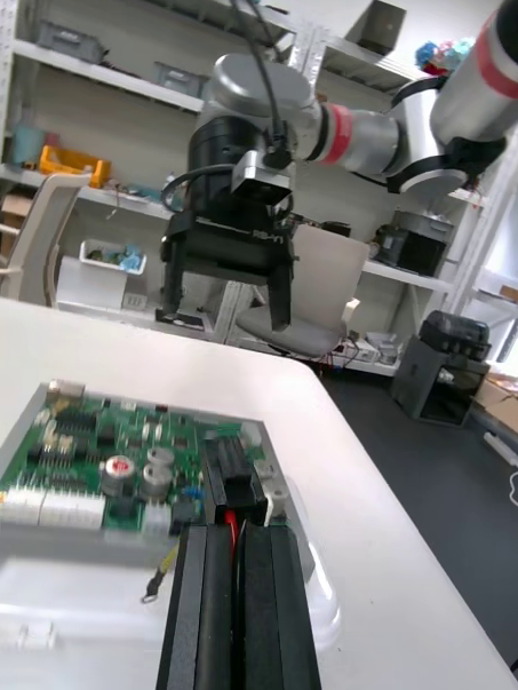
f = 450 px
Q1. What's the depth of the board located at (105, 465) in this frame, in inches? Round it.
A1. 11 in

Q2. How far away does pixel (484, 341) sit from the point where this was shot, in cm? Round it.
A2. 294 cm

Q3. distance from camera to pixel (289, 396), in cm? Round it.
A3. 90 cm

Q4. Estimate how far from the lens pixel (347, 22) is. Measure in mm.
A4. 2488 mm

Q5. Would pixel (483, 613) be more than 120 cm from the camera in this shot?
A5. Yes

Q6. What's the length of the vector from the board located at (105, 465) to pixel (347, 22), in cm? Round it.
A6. 297 cm

